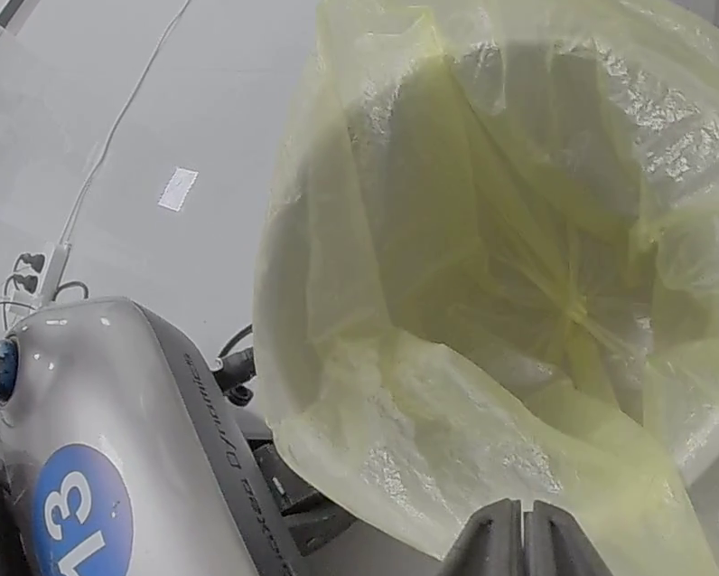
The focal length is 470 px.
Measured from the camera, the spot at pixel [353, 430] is 17.7 cm away.
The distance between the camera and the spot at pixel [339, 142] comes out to 22.9 cm.
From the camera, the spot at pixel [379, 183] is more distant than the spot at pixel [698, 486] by 12.2 cm.
